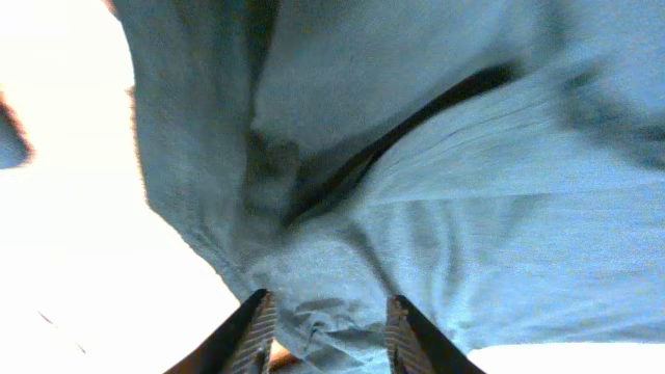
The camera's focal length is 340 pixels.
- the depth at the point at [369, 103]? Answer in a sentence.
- From where the picture was taken, the point at [369, 103] is about 15.4 cm away.
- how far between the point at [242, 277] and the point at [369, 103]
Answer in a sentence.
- The distance from the point at [242, 277] to the point at [369, 103] is 15.5 cm.
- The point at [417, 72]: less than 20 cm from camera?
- Yes.
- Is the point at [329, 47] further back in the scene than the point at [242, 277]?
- No.
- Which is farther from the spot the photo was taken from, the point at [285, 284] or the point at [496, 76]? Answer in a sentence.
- Of the point at [285, 284] and the point at [496, 76], the camera is farther from the point at [285, 284].
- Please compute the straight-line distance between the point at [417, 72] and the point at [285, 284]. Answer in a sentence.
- The distance from the point at [417, 72] to the point at [285, 284] is 17.2 cm.
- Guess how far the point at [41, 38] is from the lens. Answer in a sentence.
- From the viewpoint of this photo, the point at [41, 38] is 13.5 cm away.
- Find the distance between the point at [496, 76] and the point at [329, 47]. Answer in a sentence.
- The distance of the point at [496, 76] from the point at [329, 47] is about 7.3 cm.
